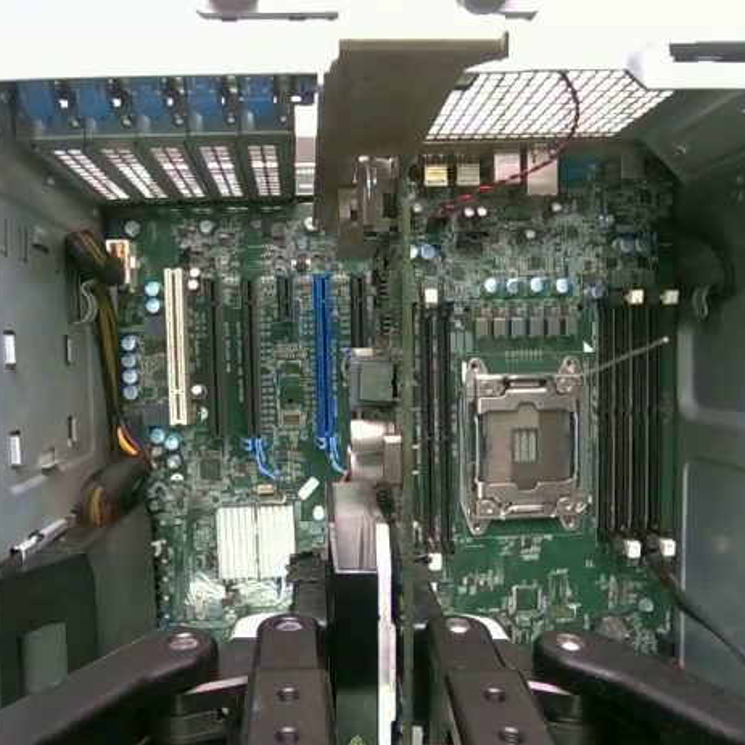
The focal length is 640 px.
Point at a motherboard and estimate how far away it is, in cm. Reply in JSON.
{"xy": [266, 338], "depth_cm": 36.0}
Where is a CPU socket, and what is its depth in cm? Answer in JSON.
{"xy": [523, 422], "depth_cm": 36.6}
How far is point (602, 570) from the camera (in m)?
0.38
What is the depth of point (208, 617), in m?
0.37
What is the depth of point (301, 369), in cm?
36.1
